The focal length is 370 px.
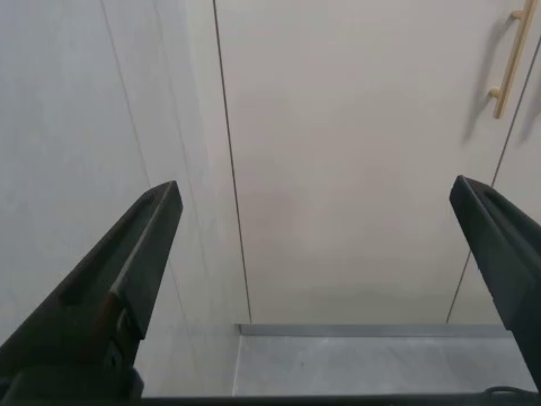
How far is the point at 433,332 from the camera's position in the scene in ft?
2.803

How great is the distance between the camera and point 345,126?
0.551 m

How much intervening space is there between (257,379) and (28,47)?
70.9 centimetres

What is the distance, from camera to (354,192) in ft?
2.026

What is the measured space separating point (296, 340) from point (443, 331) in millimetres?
357

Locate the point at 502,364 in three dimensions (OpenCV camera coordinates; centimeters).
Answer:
(51.4, 35.9, 77.4)

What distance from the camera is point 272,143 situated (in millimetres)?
566

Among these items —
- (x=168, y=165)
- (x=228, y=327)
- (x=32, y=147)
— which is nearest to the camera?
(x=32, y=147)

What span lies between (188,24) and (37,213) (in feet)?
1.072

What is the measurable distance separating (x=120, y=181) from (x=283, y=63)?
27.9 cm

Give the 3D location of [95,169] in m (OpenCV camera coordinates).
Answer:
(-0.140, -0.027, 0.302)

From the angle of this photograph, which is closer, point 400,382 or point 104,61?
point 104,61

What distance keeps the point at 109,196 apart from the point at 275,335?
0.617m

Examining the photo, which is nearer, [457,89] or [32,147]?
[32,147]

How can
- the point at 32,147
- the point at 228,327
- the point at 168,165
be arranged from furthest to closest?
1. the point at 228,327
2. the point at 168,165
3. the point at 32,147

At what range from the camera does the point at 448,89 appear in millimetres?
517

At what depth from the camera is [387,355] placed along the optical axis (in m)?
0.803

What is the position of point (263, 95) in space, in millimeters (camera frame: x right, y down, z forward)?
(-9, -152, 524)

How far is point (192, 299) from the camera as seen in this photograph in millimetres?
528

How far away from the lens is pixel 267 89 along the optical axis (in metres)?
0.520

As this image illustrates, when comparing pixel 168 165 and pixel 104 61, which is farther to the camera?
pixel 168 165

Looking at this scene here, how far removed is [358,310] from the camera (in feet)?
2.618

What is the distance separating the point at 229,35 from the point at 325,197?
0.292 metres
